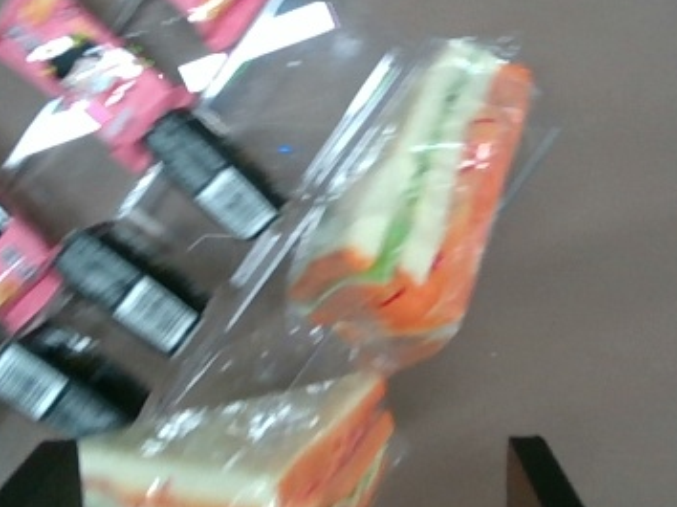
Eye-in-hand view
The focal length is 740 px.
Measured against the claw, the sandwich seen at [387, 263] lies right.
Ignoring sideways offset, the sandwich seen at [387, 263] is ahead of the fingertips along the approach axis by 0.09 meters.
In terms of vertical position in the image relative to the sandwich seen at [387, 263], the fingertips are further down.
